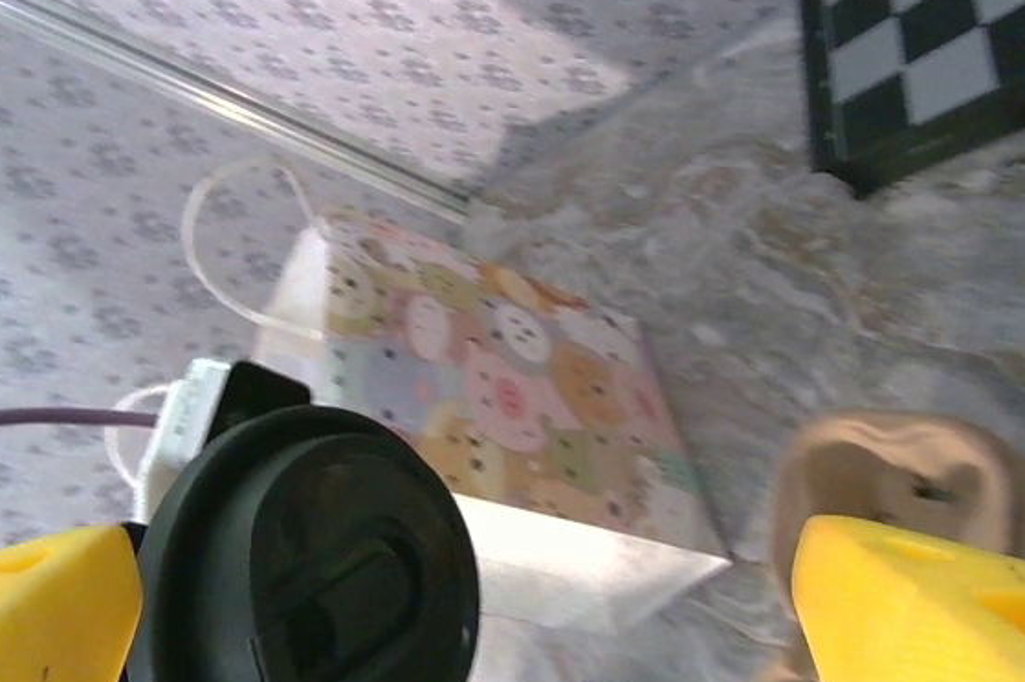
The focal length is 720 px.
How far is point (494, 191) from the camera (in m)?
0.907
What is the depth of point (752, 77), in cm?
56.0
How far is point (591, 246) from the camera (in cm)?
67.4
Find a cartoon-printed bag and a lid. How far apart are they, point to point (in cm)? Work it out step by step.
Cartoon-printed bag: at (519, 385), depth ~ 41.6 cm
Lid: at (312, 594), depth ~ 14.7 cm
Offset across the image ~ 6.6 cm
Depth offset = 41.6 - 14.7 = 26.9 cm
Distance = sqrt(offset across the image**2 + depth offset**2) = sqrt(6.6**2 + 26.9**2) = 27.7 cm
